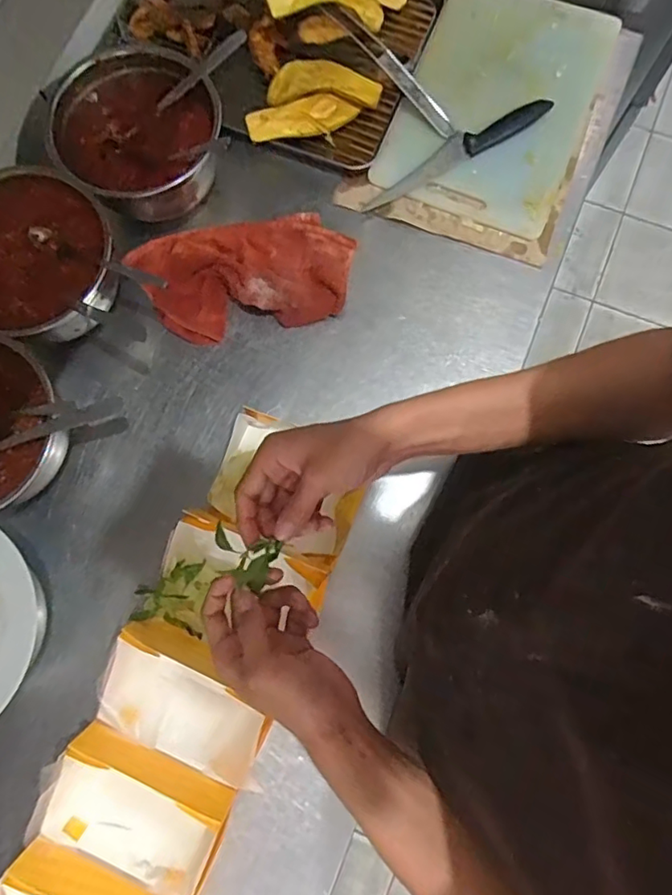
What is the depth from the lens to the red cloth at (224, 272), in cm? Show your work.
Opposite edges: (144, 289), (356, 248)
Actual size across the line of sight ~ 26.0 cm
Apparent size = sqrt((356 - 144)**2 + (289 - 248)**2) = 216 px
Focal length ~ 550 px
Depth = focal length * actual size / apparent size = 550 * 26.0 / 216 = 66.2 cm
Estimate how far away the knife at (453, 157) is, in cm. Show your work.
Opposite edges: (362, 208), (553, 102)
Actual size across the line of sight ~ 27.6 cm
Apparent size = sqrt((553 - 362)**2 + (208 - 102)**2) = 218 px
Depth = focal length * actual size / apparent size = 550 * 27.6 / 218 = 69.6 cm
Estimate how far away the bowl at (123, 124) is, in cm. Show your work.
Opposite edges: (145, 45), (145, 223)
Actual size across the line of sight ~ 21.2 cm
Apparent size = 223 - 45 = 178 px
Depth = focal length * actual size / apparent size = 550 * 21.2 / 178 = 65.5 cm
